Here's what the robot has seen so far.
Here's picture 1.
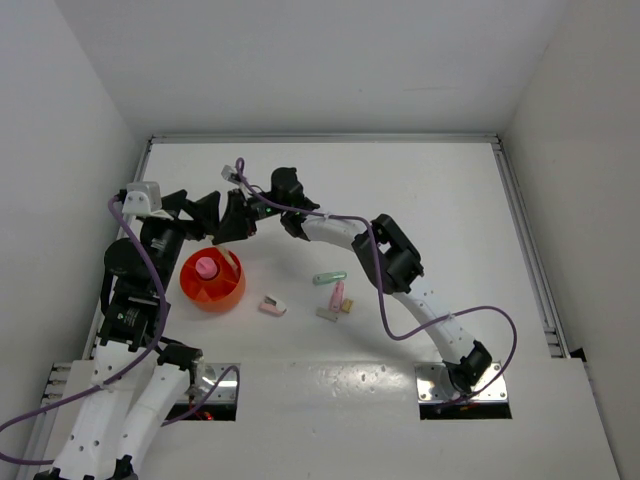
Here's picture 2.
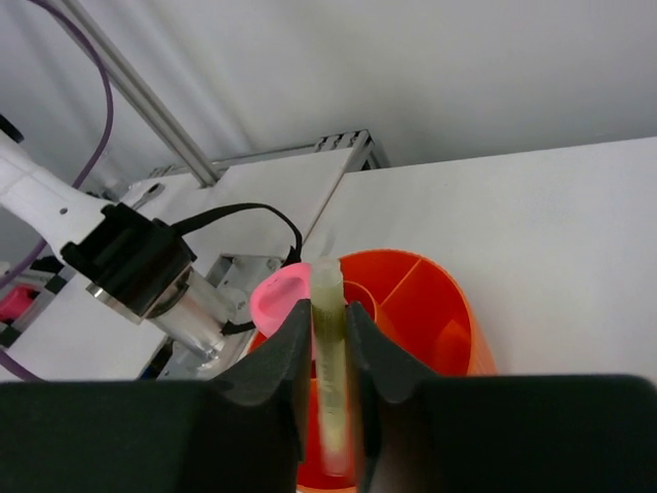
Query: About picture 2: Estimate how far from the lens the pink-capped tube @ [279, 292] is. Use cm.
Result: 19.7 centimeters
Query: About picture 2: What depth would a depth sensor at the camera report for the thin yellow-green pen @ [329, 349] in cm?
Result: 14.1 centimeters
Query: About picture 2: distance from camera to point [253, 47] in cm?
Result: 58.3 centimeters
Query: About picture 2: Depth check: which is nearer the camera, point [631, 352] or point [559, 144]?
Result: Point [631, 352]
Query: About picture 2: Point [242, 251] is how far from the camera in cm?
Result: 52.7 centimeters
